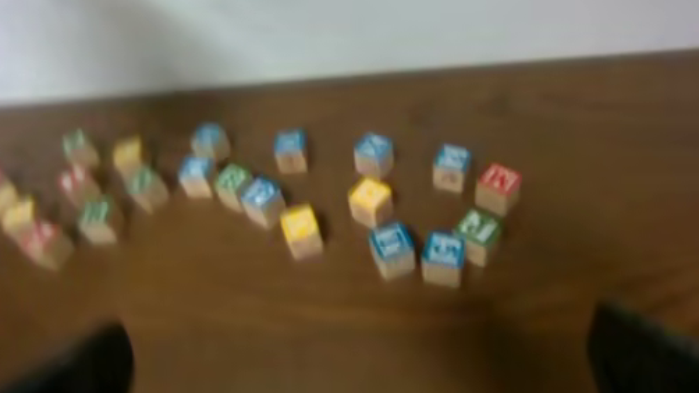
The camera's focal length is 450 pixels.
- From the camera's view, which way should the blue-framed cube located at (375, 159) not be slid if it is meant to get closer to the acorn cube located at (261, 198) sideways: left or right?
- Right
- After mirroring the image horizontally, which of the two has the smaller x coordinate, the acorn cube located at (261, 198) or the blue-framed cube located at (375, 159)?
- The blue-framed cube
